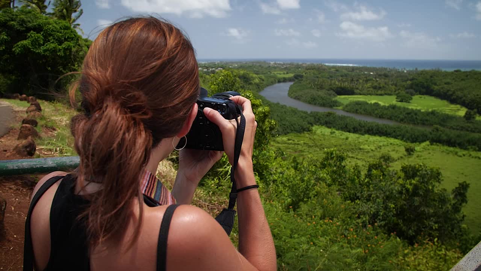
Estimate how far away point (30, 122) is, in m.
5.447
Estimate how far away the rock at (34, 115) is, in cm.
650.4
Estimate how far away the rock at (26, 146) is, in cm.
350.0
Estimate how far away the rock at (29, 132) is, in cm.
435.9
